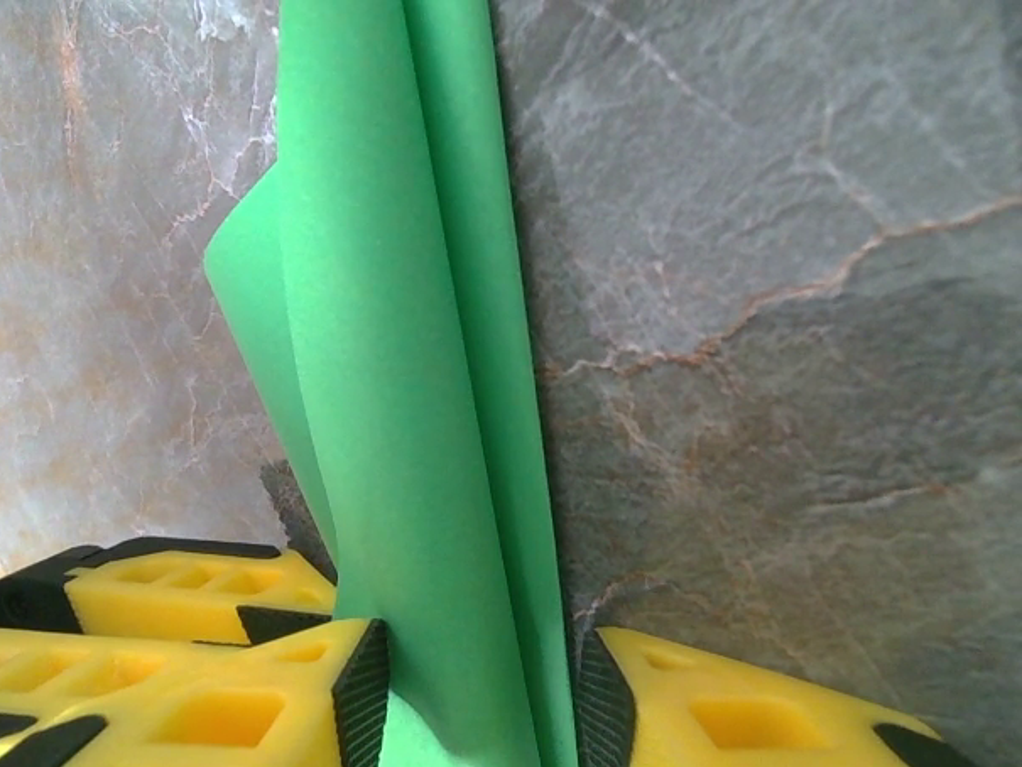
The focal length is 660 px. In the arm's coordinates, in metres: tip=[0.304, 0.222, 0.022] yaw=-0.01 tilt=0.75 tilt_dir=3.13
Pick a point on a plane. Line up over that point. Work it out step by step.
Plane: at (414, 338)
Going straight down, the gripper lands at: (490, 648)
Error right in the picture ≈ -0.009 m
Error up in the picture ≈ 0.045 m
Picture right, in the arm's axes = (cos(yaw), sin(yaw)) = (cos(-0.01), sin(-0.01)) = (1.000, -0.010)
Picture up, in the arm's axes = (-sin(yaw), cos(yaw)) = (0.010, 1.000)
Move = error right * picture right + error up * picture up = -0.009 * (1.000, -0.010) + 0.045 * (0.010, 1.000) = (-0.009, 0.045) m
New position = tip + move = (0.304, 0.222) + (-0.009, 0.045) = (0.295, 0.267) m
Distance to move = sqrt((-0.009)^2 + 0.045^2) = 0.046 m
Already lined up (within 0.02 m)? 0.046 >= 0.02, so no
